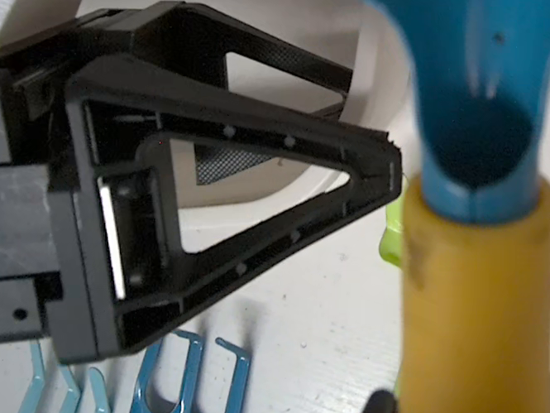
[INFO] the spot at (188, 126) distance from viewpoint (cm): 15
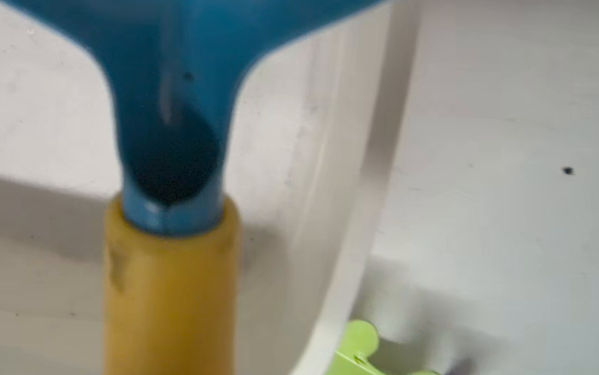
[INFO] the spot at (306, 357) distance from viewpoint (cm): 17
